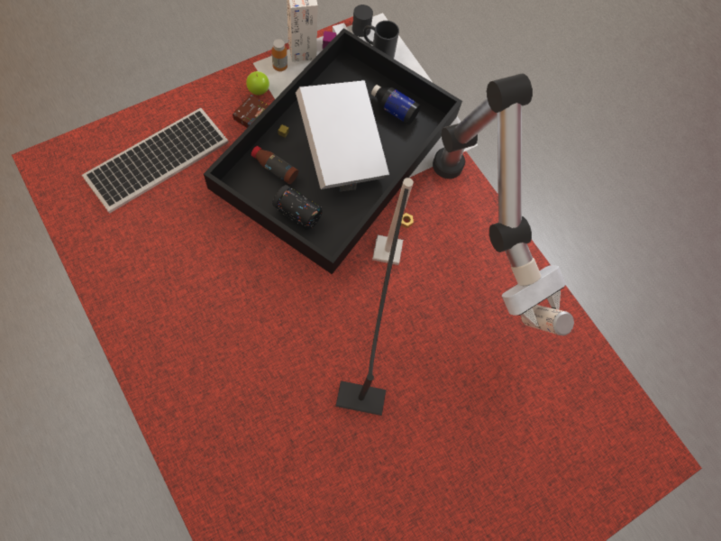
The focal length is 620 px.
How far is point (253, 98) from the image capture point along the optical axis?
5.586 feet

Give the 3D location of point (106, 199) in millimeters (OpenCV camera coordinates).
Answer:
(-638, -178, 1565)

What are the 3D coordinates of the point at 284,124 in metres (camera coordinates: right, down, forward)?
(-0.209, -0.399, 1.707)

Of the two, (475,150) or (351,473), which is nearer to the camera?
(351,473)

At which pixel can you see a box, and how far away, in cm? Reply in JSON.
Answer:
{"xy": [302, 29], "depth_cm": 168.1}

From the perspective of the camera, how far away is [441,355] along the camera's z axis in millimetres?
1501

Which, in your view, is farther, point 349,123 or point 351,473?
point 349,123

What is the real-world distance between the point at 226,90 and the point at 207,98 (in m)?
0.058

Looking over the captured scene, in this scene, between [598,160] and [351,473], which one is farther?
[598,160]

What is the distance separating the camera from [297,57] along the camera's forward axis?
1.778 meters

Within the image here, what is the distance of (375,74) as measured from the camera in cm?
179.6

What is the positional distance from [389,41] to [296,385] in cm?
97.8

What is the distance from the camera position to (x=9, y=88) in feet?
7.922

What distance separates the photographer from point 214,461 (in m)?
1.369

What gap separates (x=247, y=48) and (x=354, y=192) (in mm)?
1261

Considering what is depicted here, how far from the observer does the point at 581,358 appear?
1528mm

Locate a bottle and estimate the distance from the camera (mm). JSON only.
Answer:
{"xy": [275, 164], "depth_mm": 1609}

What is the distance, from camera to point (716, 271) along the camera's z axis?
2.366 metres

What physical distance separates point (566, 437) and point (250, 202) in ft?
3.080

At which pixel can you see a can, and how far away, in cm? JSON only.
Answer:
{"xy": [552, 320], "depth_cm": 135.2}
